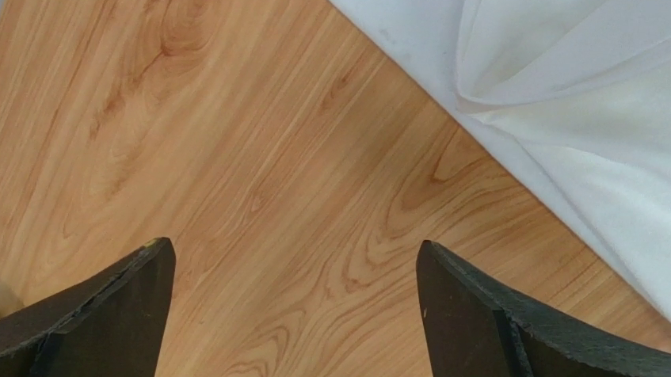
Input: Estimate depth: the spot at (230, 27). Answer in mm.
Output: ~289 mm.
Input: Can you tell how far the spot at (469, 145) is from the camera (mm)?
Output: ~245 mm.
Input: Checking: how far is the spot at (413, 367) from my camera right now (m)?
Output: ~0.272 m.
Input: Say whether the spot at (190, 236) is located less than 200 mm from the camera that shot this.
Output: No.
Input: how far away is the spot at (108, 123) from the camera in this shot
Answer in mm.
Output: ~338 mm.
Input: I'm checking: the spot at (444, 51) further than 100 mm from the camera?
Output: Yes.
